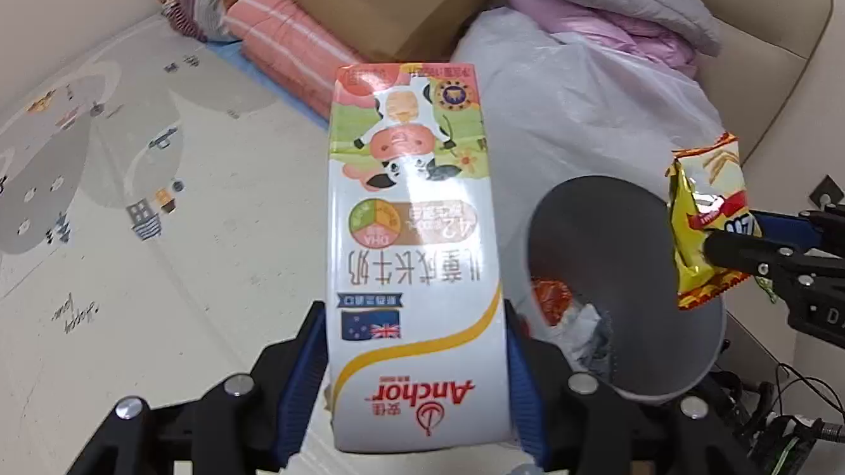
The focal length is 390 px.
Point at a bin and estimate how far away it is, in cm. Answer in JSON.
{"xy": [619, 284], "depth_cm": 44.4}
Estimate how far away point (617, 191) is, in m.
0.36
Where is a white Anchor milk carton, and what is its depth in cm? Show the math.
Position in the image: (410, 259)
Endpoints: (327, 262), (497, 250)
Apparent size = √((497 − 327)² + (262 − 250)²) = 170 px
Physical size ≈ 4.6 cm
Distance = focal length × physical size ÷ apparent size = 390 × 4.6 ÷ 170 = 10.6 cm
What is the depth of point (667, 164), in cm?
40.4
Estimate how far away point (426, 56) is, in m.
0.57
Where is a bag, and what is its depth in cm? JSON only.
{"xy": [705, 221], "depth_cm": 15.2}
